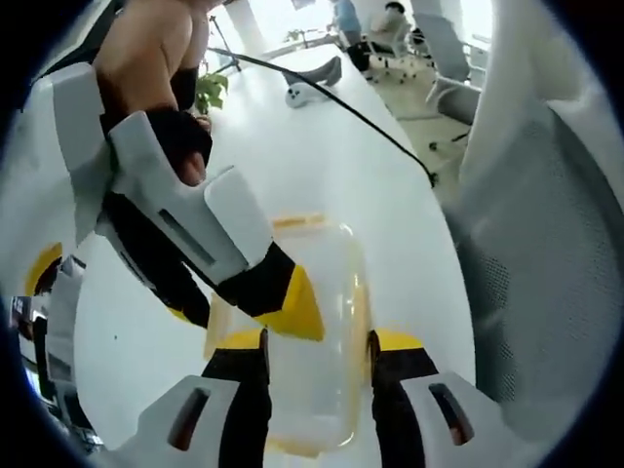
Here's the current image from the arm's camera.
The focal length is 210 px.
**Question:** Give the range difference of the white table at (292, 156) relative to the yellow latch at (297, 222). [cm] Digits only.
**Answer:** 7.6

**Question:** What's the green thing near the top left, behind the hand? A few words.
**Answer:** a leafy plant

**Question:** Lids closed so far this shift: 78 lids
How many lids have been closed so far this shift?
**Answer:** 78 lids have been closed so far this shift.

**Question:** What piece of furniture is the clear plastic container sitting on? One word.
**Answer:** Table

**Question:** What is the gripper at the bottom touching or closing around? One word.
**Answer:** Container

